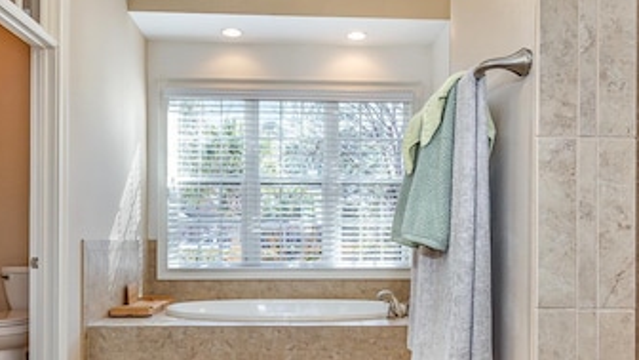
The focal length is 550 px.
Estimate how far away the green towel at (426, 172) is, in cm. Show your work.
Edges: (451, 86), (439, 253)
True size ≈ 36.5 cm
Size in pixels = √((451 − 439)² + (253 − 86)²) = 167 px
Distance from the camera = focal length × true size ÷ size in pixels = 550 × 36.5 ÷ 167 = 120.2 cm
